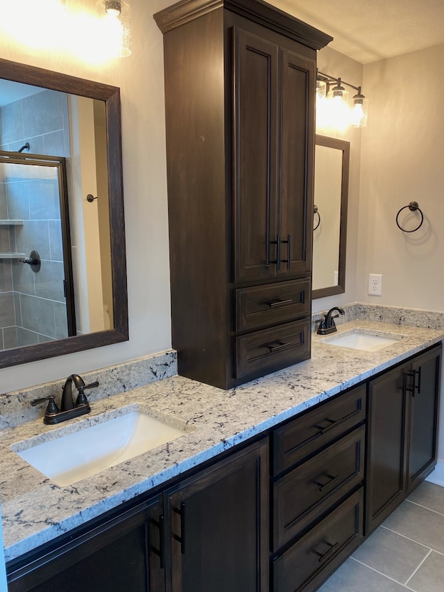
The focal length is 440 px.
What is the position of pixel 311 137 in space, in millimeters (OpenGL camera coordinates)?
(359, 640, -1788)

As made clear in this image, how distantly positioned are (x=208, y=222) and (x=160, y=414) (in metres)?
0.67

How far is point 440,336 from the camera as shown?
2.39 m

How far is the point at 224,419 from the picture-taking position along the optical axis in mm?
1346

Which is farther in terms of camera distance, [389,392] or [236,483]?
[389,392]

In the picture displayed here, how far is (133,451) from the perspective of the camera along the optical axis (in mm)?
1412

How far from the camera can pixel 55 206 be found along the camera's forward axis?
139 cm

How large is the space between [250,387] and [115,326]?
1.75 feet

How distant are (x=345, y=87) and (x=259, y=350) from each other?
1.75 m

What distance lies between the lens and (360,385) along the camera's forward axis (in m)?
1.82

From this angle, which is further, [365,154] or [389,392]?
[365,154]

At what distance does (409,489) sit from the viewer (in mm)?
2298

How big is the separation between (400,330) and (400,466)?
2.38 feet

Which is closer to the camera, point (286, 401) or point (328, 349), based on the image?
point (286, 401)

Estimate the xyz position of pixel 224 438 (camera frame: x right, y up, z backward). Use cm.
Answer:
(1, -39, -123)

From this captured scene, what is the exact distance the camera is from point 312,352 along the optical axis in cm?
209

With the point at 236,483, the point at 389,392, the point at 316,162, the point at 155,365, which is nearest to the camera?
the point at 236,483

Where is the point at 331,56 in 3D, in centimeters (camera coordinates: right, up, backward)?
(60, 132, -244)

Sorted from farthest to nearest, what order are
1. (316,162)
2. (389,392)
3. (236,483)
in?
(316,162)
(389,392)
(236,483)

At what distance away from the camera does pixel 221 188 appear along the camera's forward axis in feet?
4.93

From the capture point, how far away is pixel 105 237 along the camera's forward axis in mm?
1525

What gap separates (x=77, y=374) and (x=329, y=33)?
6.75 ft

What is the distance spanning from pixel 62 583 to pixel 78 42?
1.48 m
